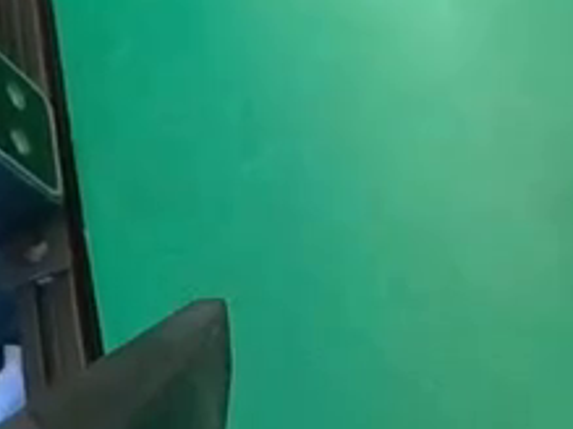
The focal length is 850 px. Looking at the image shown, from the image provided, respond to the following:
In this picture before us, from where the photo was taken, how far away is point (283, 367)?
25.0cm

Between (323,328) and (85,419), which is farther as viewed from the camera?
(323,328)

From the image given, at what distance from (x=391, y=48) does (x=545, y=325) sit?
110mm

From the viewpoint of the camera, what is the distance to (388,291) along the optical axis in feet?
0.833

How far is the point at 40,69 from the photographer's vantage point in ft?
1.014

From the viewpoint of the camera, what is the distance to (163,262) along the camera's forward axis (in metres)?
0.274

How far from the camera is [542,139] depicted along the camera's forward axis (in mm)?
263

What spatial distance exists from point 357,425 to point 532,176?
0.093m

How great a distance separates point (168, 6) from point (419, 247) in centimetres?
13.7

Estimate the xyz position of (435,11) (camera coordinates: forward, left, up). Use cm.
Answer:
(29.3, -5.3, 7.2)

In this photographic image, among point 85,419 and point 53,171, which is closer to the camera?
point 85,419

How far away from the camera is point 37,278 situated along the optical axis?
10.83 inches

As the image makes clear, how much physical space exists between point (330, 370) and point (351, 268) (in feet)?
0.105

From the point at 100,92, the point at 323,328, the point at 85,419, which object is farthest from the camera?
the point at 100,92

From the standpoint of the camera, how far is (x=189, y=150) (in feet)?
0.951

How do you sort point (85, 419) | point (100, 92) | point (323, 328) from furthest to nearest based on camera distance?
point (100, 92), point (323, 328), point (85, 419)

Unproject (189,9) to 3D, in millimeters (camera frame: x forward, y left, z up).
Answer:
(317, 35, 77)

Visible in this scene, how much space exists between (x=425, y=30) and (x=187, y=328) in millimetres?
221

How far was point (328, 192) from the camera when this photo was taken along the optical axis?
0.272m

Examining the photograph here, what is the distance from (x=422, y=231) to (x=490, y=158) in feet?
0.108

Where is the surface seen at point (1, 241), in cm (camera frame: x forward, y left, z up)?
(28.0, 9.0, -0.8)

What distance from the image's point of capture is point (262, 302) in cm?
26.1
